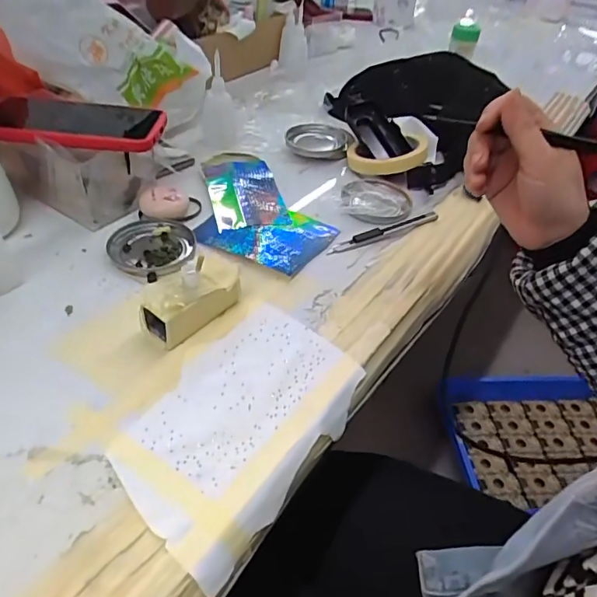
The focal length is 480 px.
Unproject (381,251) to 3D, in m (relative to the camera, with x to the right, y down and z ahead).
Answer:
(0.083, -0.047, 0.487)

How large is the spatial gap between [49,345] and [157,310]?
3.61 inches

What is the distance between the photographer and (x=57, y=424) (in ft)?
1.049

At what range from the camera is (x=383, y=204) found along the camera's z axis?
55.0cm

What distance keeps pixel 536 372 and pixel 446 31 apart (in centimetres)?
103.0

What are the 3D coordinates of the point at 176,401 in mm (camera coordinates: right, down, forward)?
(-86, 72, 340)

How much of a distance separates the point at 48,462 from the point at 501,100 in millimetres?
394

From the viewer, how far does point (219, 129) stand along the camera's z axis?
662 mm

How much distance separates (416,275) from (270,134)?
0.338 meters

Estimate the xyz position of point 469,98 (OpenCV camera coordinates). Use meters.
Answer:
(0.253, -0.296, 0.715)

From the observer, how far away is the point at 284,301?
42.2cm

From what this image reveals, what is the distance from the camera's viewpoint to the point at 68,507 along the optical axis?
0.281m

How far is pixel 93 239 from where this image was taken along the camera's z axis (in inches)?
18.36

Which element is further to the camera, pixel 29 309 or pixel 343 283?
pixel 343 283

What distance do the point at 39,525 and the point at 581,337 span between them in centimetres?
39.4

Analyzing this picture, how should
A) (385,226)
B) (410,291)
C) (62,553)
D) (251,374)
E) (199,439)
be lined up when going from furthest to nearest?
(385,226)
(410,291)
(251,374)
(199,439)
(62,553)

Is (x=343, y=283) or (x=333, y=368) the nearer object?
(x=333, y=368)

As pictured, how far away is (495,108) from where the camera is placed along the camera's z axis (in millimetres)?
354

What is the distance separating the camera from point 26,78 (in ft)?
1.719

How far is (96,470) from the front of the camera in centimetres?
29.9

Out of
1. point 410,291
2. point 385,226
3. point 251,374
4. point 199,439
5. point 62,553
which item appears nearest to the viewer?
point 62,553

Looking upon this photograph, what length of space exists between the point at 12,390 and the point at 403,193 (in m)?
0.440

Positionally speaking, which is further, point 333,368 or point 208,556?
point 333,368
